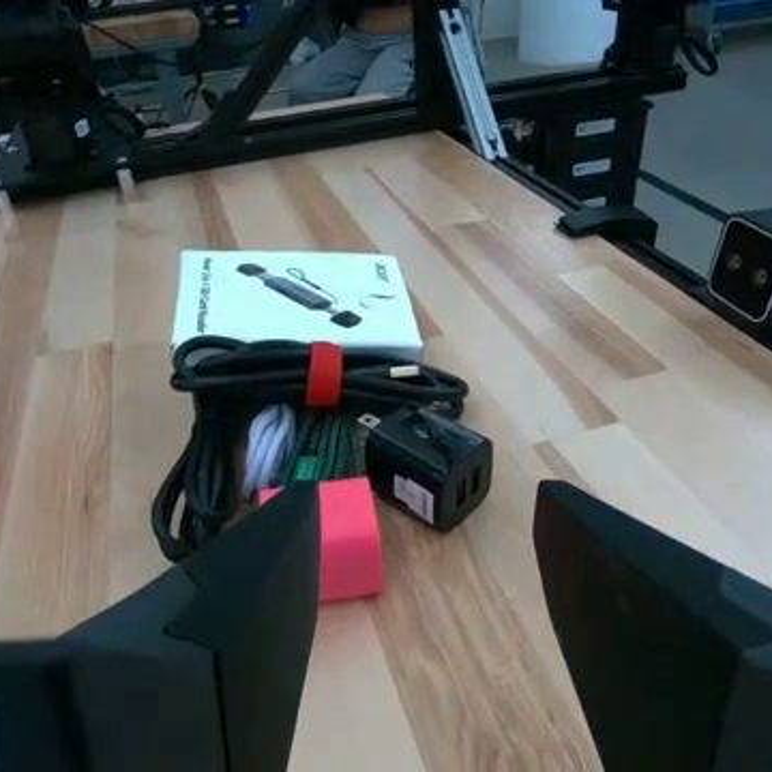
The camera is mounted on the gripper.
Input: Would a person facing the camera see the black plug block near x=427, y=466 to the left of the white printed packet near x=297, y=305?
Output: Yes.
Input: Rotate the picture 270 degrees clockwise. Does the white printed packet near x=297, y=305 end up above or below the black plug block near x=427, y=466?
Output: Below.
